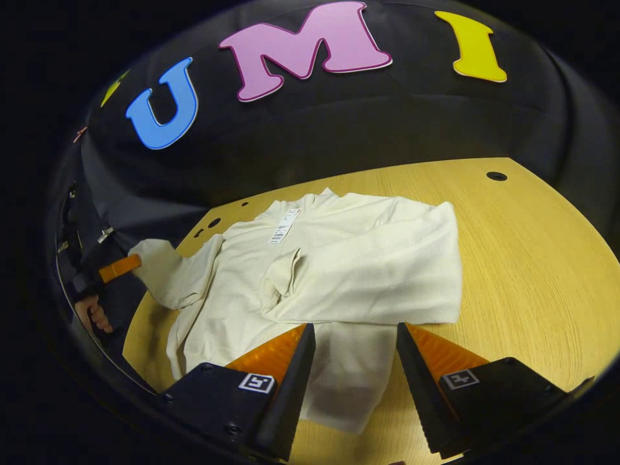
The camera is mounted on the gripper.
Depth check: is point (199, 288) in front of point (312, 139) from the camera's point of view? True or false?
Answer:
True
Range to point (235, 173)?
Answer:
0.610 meters
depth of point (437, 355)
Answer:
0.077 meters
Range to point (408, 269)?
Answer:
0.224 meters
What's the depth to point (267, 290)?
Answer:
0.276 meters
